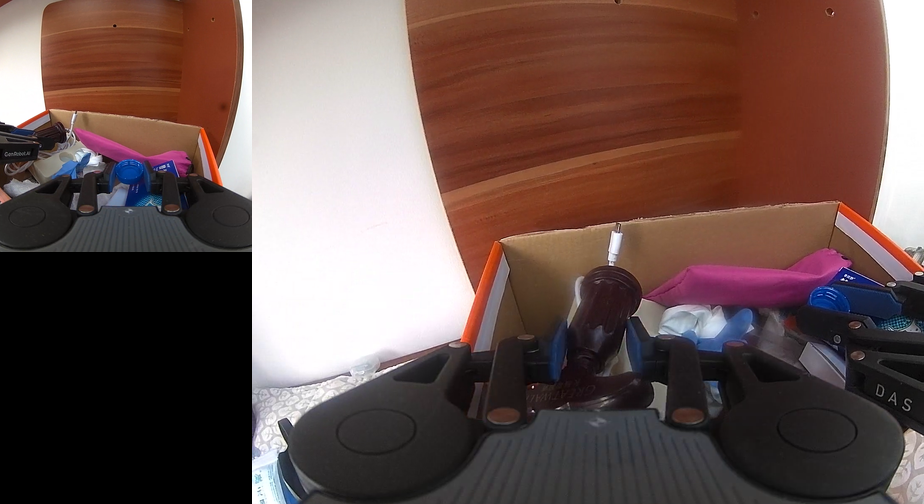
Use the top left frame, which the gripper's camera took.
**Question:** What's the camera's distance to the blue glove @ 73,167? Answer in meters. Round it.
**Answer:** 0.16 m

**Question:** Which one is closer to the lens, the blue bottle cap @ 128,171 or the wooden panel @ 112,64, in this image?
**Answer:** the blue bottle cap

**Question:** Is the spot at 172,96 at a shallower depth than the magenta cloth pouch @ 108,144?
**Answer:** nope

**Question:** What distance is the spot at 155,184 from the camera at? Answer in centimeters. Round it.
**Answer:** 9 cm

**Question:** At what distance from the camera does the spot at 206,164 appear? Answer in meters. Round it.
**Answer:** 0.14 m

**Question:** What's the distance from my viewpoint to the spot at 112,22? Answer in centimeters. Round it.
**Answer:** 26 cm

